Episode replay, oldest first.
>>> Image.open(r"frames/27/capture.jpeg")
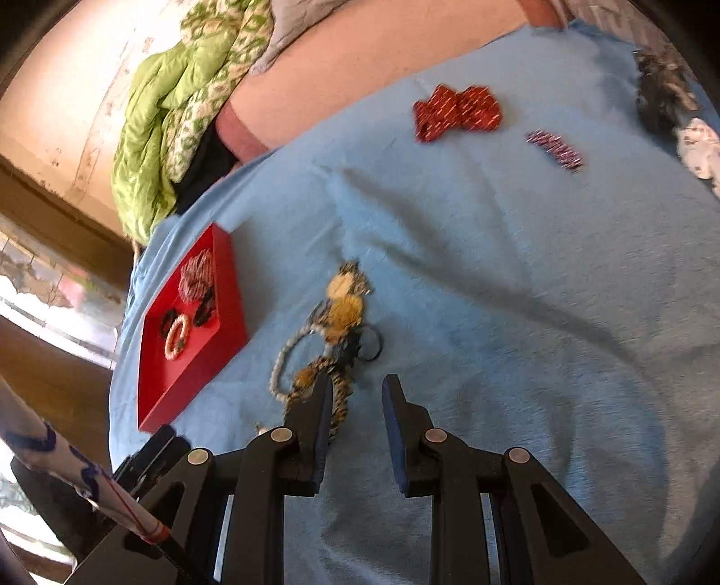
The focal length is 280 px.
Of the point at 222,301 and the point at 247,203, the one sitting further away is the point at 247,203.
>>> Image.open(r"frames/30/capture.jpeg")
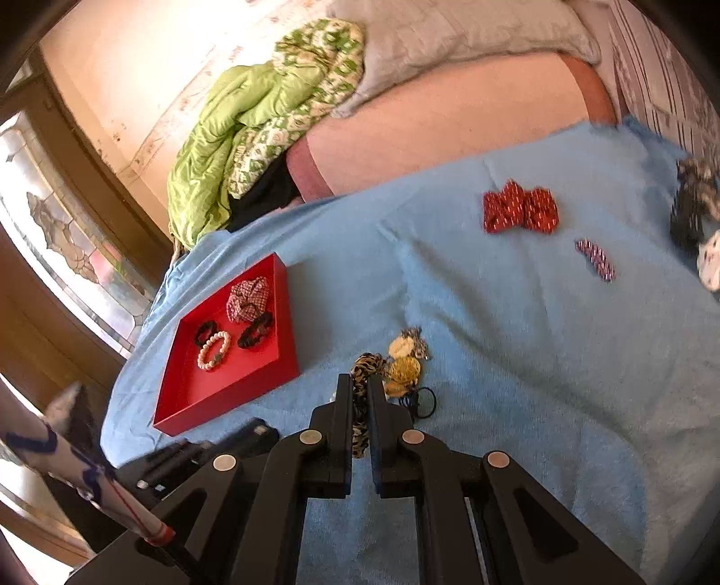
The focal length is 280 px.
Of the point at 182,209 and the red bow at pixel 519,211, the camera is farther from the point at 182,209.
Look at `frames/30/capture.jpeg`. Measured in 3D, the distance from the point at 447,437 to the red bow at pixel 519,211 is 23 cm.
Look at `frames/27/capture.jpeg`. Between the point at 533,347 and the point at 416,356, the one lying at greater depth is the point at 416,356.
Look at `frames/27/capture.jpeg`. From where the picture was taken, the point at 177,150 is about 50 cm away.
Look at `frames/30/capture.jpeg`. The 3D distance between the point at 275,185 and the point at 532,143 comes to 62 cm.
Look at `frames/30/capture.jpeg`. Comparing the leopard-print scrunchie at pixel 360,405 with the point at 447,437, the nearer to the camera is the leopard-print scrunchie at pixel 360,405.
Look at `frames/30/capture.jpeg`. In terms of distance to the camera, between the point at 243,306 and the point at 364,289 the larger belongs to the point at 243,306.
